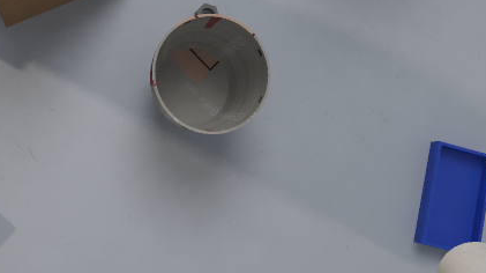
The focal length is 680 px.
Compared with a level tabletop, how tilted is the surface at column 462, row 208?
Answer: ~0°
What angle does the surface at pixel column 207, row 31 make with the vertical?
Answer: ~8°
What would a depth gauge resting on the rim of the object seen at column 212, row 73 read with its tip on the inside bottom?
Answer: ~5.5 centimeters
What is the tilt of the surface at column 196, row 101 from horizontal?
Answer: ~0°
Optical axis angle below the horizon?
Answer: ~74°
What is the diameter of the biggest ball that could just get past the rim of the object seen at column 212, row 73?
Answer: ~6.1 centimeters
